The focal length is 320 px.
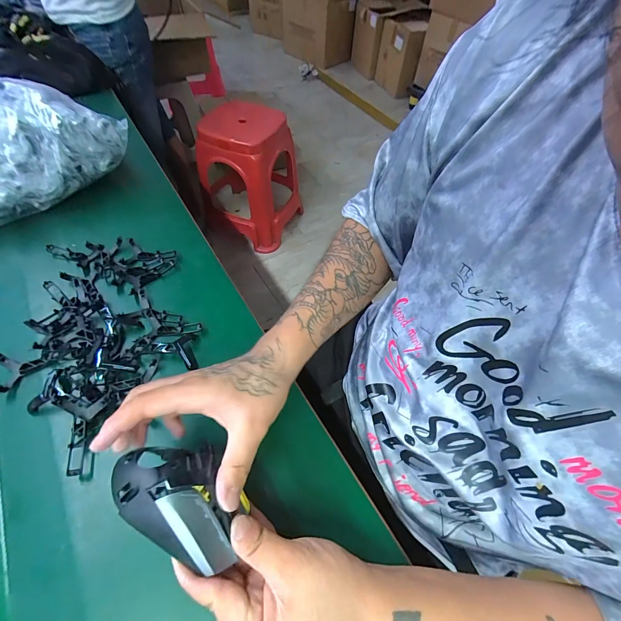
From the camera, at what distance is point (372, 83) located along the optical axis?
2.099m

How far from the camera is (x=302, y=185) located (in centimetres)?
181.4

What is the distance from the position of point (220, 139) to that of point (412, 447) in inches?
46.25

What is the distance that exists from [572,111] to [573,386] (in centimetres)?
15.7

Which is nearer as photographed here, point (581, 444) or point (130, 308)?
point (581, 444)

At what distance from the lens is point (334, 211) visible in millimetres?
1621

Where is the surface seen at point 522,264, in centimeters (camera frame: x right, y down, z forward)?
(14.0, -3.1, 21.3)

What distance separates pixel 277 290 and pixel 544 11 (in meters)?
1.200

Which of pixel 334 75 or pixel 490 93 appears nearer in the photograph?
pixel 490 93

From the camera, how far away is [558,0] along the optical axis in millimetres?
184

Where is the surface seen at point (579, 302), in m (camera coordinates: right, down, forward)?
(0.152, -0.005, 0.182)

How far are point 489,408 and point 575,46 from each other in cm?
24.1

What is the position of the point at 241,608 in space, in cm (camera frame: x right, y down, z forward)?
(-4.7, 20.3, 22.0)

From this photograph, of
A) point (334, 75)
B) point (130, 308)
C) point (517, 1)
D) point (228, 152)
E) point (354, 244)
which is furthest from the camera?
point (334, 75)

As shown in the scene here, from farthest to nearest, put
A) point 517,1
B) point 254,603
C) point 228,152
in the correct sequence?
1. point 228,152
2. point 254,603
3. point 517,1

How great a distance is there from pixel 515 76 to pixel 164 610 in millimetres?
474

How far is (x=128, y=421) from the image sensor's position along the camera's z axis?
248 mm

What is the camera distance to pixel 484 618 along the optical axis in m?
0.241

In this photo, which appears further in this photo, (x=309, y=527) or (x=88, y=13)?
(x=88, y=13)

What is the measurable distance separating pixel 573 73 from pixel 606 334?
146 mm

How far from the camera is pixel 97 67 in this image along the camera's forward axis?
0.767m

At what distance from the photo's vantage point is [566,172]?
0.184 meters

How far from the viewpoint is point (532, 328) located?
219mm
